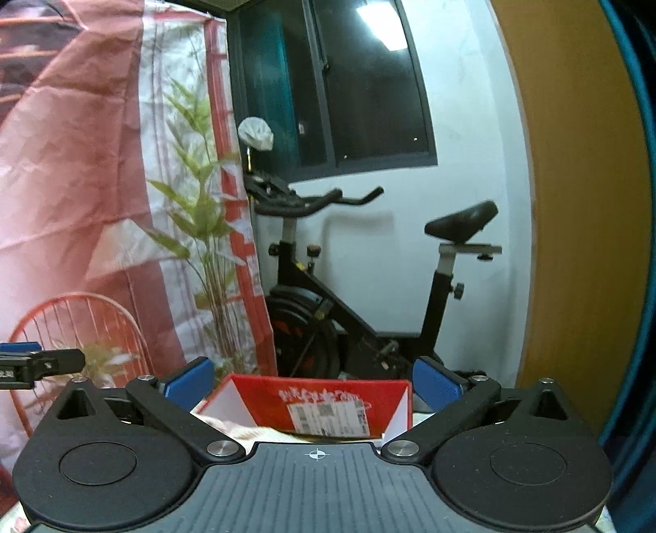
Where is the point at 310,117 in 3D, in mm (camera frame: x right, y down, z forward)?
(-36, -1008, 1624)

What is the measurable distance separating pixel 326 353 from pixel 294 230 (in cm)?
58.0

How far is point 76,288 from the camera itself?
63.3 cm

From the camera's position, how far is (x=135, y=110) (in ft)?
2.41

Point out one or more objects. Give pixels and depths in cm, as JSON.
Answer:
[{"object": "box", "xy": [319, 399], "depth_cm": 54.1}]

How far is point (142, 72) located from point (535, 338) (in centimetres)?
141.9

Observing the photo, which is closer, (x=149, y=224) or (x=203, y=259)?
(x=149, y=224)

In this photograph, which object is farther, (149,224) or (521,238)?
(521,238)

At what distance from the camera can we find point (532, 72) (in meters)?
0.35

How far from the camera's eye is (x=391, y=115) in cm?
139.0

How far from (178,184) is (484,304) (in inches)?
54.89

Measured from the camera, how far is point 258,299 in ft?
4.30

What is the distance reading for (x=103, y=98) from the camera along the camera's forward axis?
621mm

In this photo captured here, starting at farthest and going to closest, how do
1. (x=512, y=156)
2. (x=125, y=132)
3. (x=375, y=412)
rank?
(x=512, y=156)
(x=125, y=132)
(x=375, y=412)

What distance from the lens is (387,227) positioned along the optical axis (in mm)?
1438

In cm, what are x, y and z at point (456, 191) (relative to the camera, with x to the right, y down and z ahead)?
(63.8, -43.5, 125.1)

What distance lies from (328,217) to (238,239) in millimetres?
550

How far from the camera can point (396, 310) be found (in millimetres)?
1526
